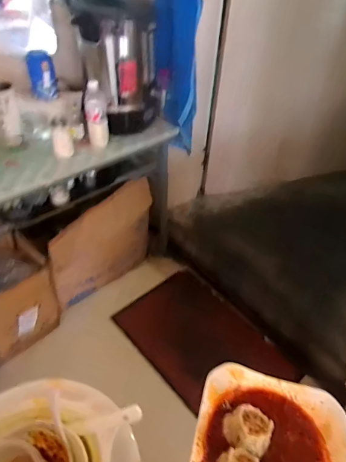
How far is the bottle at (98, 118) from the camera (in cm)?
131.5
